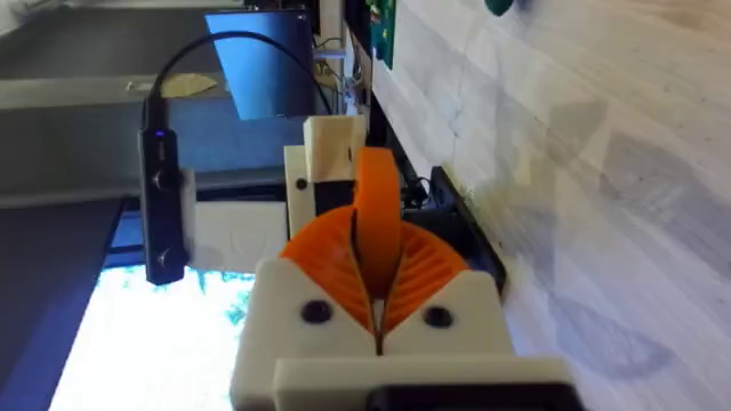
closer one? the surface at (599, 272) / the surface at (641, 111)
The surface at (641, 111)
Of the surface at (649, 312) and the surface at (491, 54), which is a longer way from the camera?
The surface at (491, 54)
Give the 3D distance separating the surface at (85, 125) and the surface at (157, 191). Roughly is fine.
About 297 centimetres
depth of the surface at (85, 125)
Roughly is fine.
About 273 centimetres
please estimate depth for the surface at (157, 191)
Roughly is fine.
About 34 centimetres
